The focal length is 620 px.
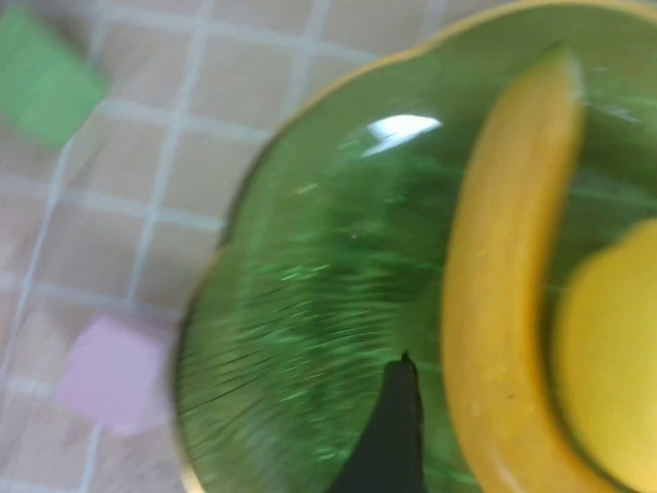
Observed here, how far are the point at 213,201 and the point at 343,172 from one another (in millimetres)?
61

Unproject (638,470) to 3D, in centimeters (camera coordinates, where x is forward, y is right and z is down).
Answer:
(18.2, 9.3, 6.7)

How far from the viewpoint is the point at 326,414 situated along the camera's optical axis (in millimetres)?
253

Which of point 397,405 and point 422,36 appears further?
point 422,36

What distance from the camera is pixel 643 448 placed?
0.589 feet

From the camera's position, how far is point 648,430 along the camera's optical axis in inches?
7.00

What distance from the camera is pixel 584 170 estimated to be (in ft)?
0.775

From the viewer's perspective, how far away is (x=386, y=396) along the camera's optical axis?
0.097m

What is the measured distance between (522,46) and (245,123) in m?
0.119

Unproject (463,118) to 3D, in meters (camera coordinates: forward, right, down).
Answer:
(0.228, 0.050, -0.047)

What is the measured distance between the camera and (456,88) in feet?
0.720

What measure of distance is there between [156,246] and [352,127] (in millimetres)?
103

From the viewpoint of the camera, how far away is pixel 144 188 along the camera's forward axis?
277mm

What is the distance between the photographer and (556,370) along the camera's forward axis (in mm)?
201

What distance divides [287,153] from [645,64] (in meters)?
0.128

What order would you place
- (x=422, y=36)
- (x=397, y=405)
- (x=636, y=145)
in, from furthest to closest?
(x=422, y=36) > (x=636, y=145) > (x=397, y=405)

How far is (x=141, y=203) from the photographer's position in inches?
10.88

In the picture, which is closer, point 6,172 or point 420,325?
point 420,325

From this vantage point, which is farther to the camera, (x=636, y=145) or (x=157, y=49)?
(x=157, y=49)

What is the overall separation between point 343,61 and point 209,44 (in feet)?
0.200

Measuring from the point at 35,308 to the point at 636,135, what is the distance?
25.7 cm

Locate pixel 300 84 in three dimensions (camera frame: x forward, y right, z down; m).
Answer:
(0.268, -0.012, -0.069)

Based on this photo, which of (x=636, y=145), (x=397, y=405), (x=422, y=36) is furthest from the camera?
(x=422, y=36)
